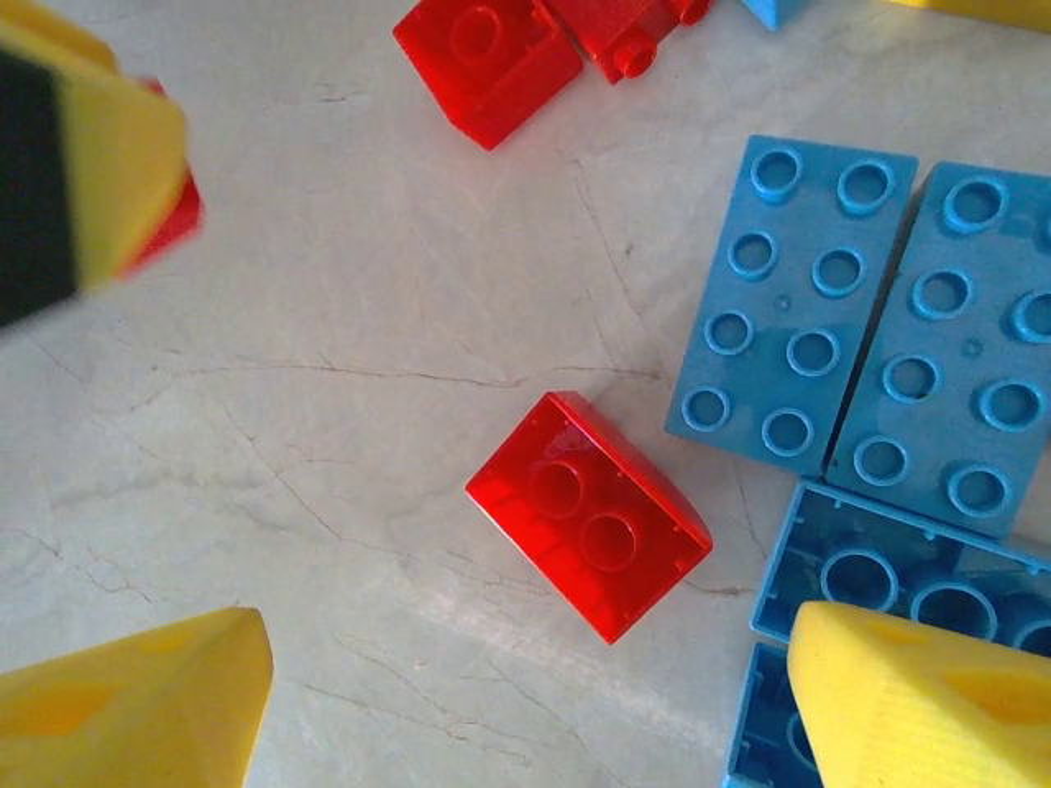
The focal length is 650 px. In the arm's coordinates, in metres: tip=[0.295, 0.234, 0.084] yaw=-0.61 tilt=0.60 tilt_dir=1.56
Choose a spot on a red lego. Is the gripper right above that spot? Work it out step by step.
Red lego: at (588, 509)
Going straight down, the gripper lands at: (611, 561)
Error right in the picture ≈ -0.005 m
Error up in the picture ≈ 0.011 m
Picture right, in the arm's axes = (cos(yaw), sin(yaw)) = (cos(-0.61), sin(-0.61)) = (0.820, -0.573)
Picture up, in the arm's axes = (-sin(yaw), cos(yaw)) = (0.573, 0.820)
Move = error right × picture right + error up × picture up = -0.005 × (0.820, -0.573) + 0.011 × (0.573, 0.820) = (0.002, 0.012) m
New position = tip + move = (0.295, 0.234) + (0.002, 0.012) = (0.297, 0.246) m
Length of the move = √(0.002² + 0.012²) = 0.012 m
Lined up (within 0.02 m)? 0.012 < 0.02, so yes
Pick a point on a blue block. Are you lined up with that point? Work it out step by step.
Blue block: at (815, 214)
Going straight down, the gripper lands at: (611, 561)
Error right in the picture ≈ 0.042 m
Error up in the picture ≈ 0.071 m
Picture right, in the arm's axes = (cos(yaw), sin(yaw)) = (cos(-0.61), sin(-0.61)) = (0.820, -0.573)
Picture up, in the arm's axes = (-sin(yaw), cos(yaw)) = (0.573, 0.820)
Move = error right × picture right + error up × picture up = 0.042 × (0.820, -0.573) + 0.071 × (0.573, 0.820) = (0.075, 0.034) m
New position = tip + move = (0.295, 0.234) + (0.075, 0.034) = (0.370, 0.268) m
Length of the move = √(0.075² + 0.034²) = 0.082 m
Lined up (within 0.02 m)? 0.082 ≥ 0.02, so no
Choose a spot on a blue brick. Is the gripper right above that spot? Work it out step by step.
Blue brick: at (772, 755)
Going straight down, the gripper lands at: (611, 561)
Error right in the picture ≈ 0.033 m
Error up in the picture ≈ -0.035 m
Picture right, in the arm's axes = (cos(yaw), sin(yaw)) = (cos(-0.61), sin(-0.61)) = (0.820, -0.573)
Picture up, in the arm's axes = (-sin(yaw), cos(yaw)) = (0.573, 0.820)
Move = error right × picture right + error up × picture up = 0.033 × (0.820, -0.573) + (-0.035) × (0.573, 0.820) = (0.007, -0.048) m
New position = tip + move = (0.295, 0.234) + (0.007, -0.048) = (0.302, 0.186) m
Length of the move = √(0.007² + (-0.048)²) = 0.049 m
Lined up (within 0.02 m)? 0.049 ≥ 0.02, so no
